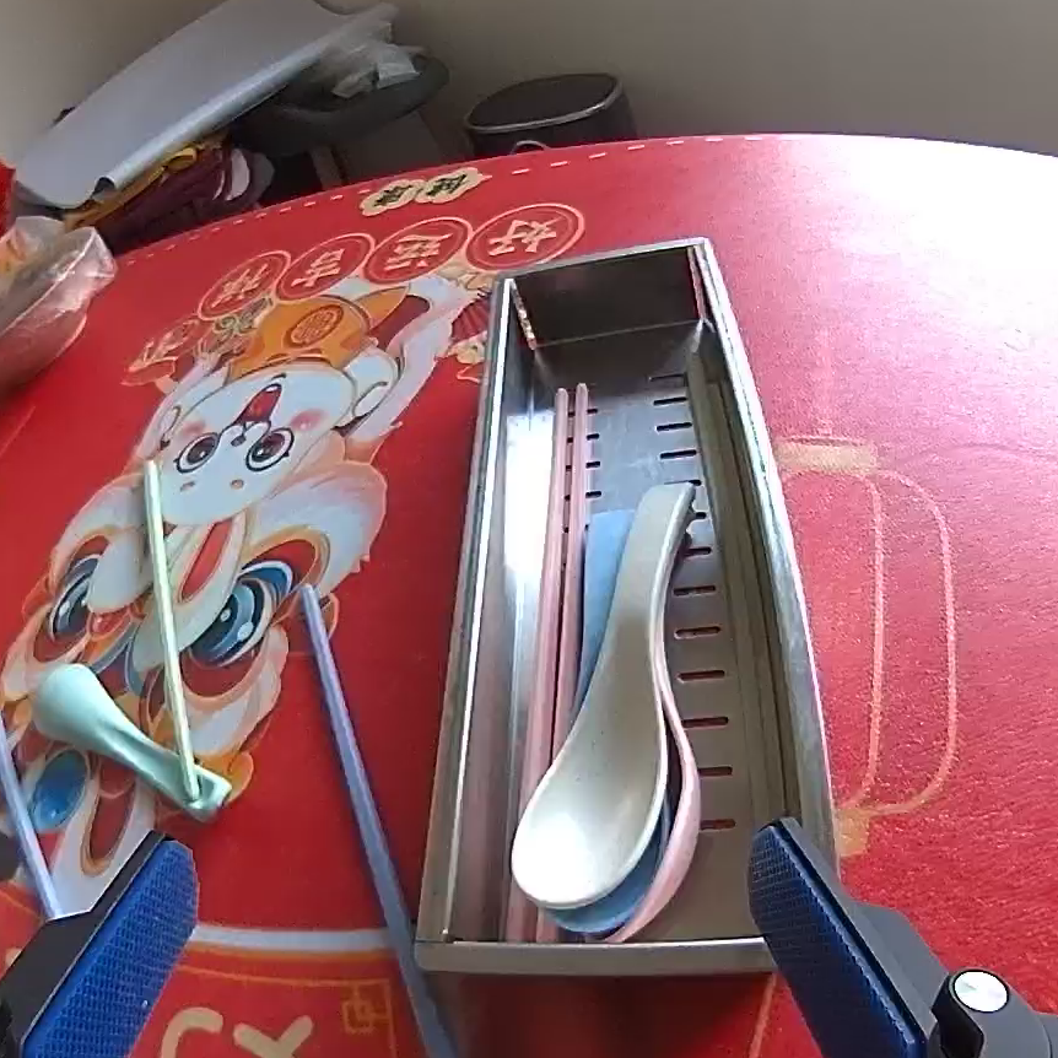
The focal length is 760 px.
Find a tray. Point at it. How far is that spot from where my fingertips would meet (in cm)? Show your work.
Where the fingertips would meet: pixel (469, 851), depth: about 12.9 cm
Tray: pixel (637, 322), depth: about 31.4 cm
Forward = object depth - fingertip depth = 31.4 - 12.9 = 18.5 cm
Right of the fingertips: about 7.7 cm
Down from the fingertips: about -18.1 cm
Distance = sqrt(forward^2 + right^2 + down^2) = sqrt(18.5^2 + 7.7^2 + (-18.1)^2) = 27.0 cm
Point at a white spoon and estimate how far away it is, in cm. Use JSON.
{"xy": [589, 815], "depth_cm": 18.5}
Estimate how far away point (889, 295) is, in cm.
28.4
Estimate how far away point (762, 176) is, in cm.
36.9
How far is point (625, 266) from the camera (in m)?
0.29
